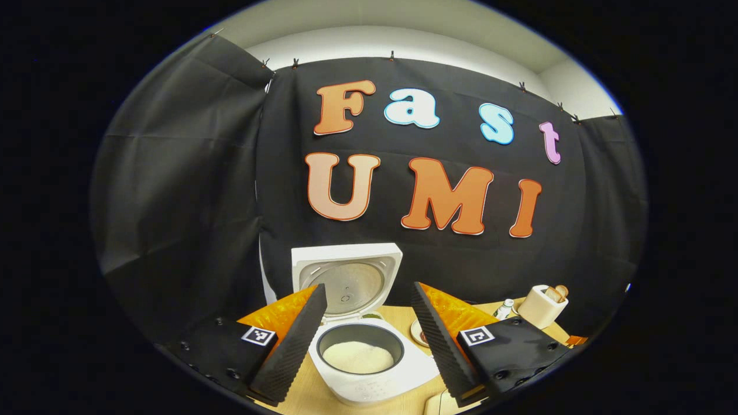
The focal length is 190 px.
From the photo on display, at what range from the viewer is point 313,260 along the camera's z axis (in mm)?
303

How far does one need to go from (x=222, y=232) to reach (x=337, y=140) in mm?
632

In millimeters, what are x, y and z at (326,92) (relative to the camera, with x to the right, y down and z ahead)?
(-194, -594, 687)

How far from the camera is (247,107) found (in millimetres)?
607

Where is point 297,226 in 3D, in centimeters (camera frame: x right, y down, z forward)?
(-32.4, 9.8, 79.3)

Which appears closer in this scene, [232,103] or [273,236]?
[232,103]

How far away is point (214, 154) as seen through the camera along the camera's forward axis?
0.490m

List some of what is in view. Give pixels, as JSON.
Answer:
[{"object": "white rice cooker", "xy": [373, 384]}]

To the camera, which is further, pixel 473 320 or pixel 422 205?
pixel 422 205

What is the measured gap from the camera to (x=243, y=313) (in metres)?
0.603

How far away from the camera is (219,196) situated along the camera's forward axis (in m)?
0.543

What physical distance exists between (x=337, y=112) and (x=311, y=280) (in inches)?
28.56

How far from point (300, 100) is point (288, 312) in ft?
3.082

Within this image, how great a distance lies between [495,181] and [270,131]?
1012mm

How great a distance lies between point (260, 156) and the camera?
0.755 meters

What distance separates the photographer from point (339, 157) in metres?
0.721

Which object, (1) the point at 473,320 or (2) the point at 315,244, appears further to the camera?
(2) the point at 315,244

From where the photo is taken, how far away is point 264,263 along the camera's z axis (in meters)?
0.823
